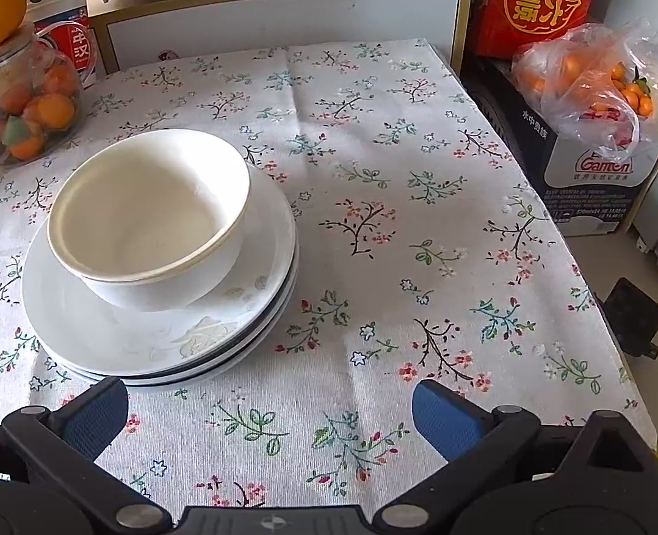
Could you estimate how far pixel (577, 119) is from the camera? Use centimeters. Roughly is fine.
51 cm
What depth does the camera see pixel (49, 58) at? Use centimeters. Roughly is fine.
36 cm
Can you measure pixel (577, 119) to pixel (486, 190)? Use centimeters. Roughly is fine.
29 cm
I need to know: is pixel (311, 445) over 10 cm from the camera?
yes
